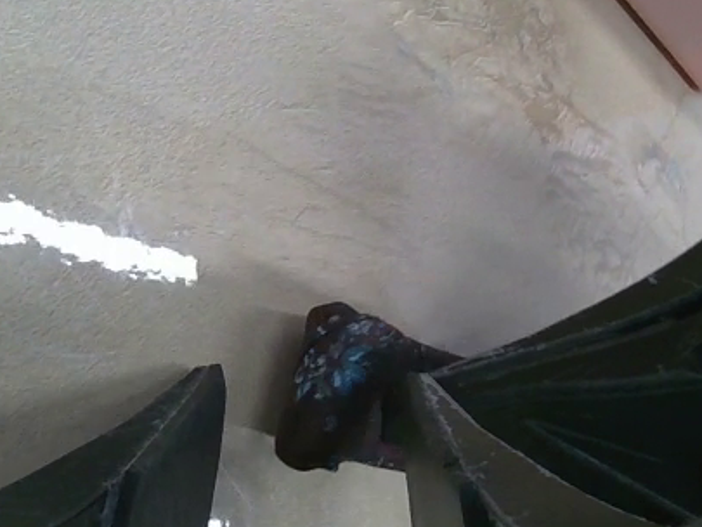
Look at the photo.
- closer: the surface at (408, 307) or the surface at (39, 451): surface at (39, 451)
- lens-to-surface at (569, 364) distance (millimeters): 152
- depth margin the surface at (643, 70) over the surface at (94, 7) (millimeters): 153
- more distant: the surface at (501, 477) or the surface at (403, 226): surface at (403, 226)
- the surface at (408, 307)–the surface at (501, 477) distance (millimeters): 111
